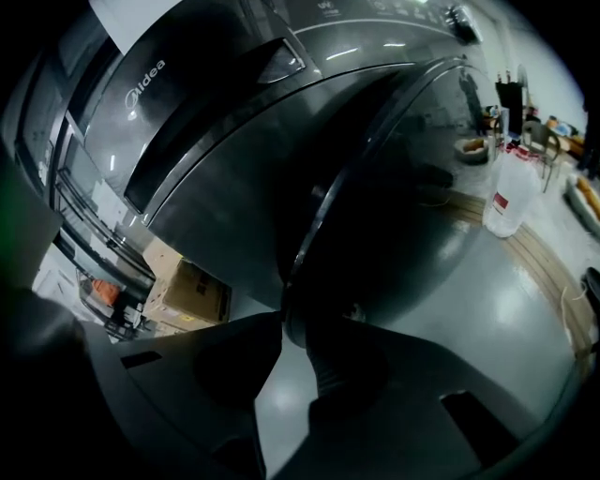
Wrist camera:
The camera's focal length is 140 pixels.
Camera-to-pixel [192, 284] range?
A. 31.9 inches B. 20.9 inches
A. 31.9 inches

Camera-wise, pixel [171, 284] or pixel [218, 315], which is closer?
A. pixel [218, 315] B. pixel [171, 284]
B. pixel [171, 284]

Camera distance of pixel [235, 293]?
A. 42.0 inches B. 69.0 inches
A. 42.0 inches

